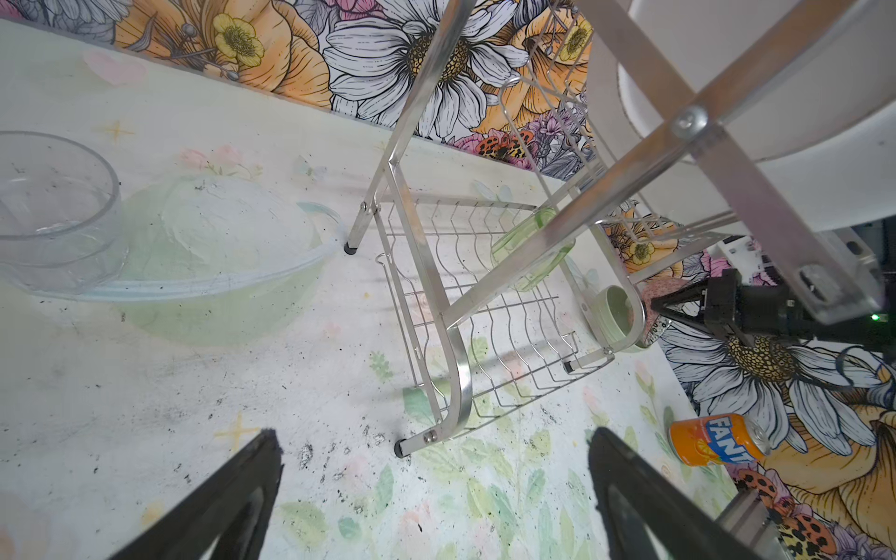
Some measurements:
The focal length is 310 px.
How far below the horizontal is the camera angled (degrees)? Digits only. 46
